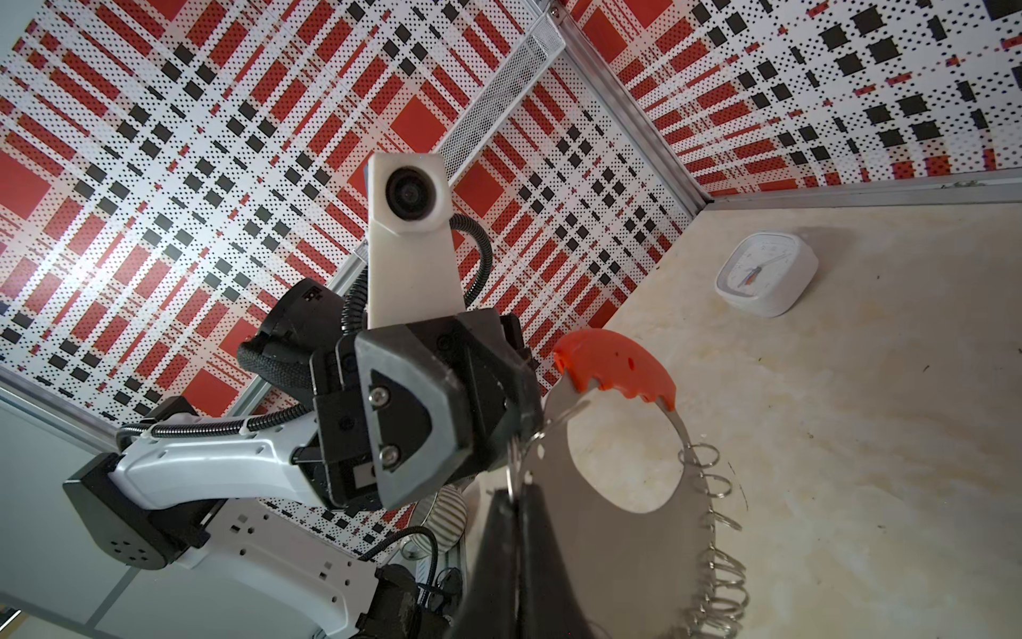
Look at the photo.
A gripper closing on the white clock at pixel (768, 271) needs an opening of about 9.4 cm.
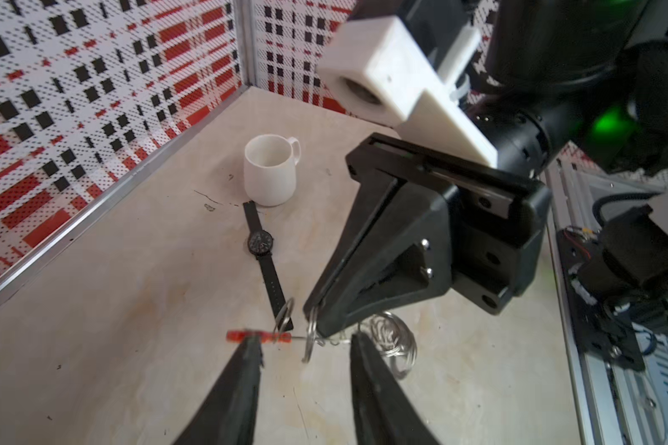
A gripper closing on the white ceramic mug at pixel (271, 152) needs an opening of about 8.5 cm.
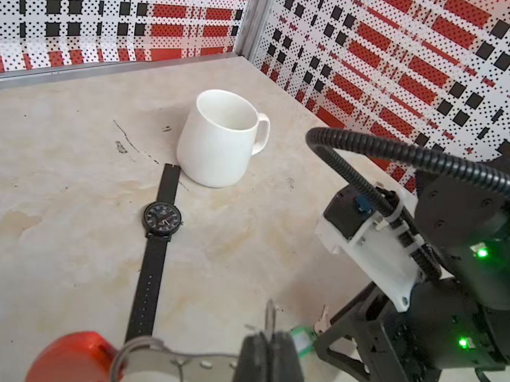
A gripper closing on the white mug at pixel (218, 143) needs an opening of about 8.9 cm.
